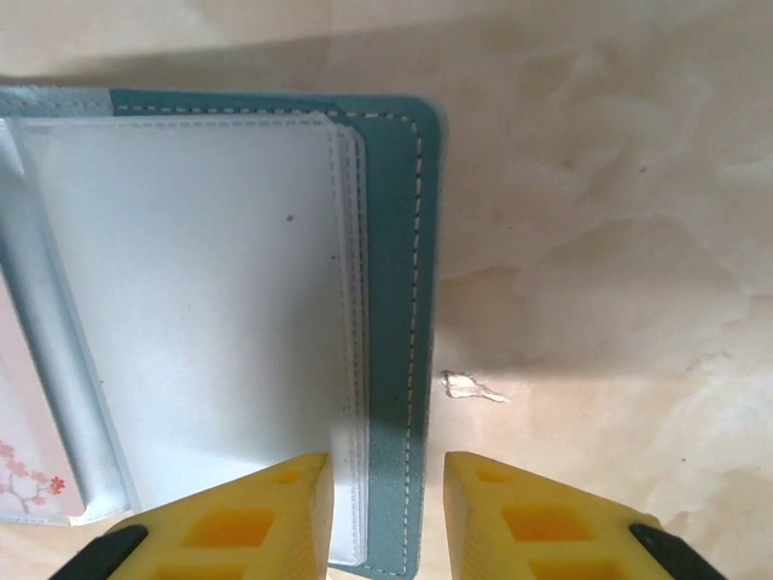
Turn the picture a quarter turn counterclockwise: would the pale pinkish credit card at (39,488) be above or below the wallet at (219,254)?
Below.
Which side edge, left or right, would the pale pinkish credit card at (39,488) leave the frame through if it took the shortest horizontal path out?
Left.
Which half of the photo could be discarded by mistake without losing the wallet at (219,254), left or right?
Right.
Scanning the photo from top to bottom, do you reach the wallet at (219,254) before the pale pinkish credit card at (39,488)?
Yes.
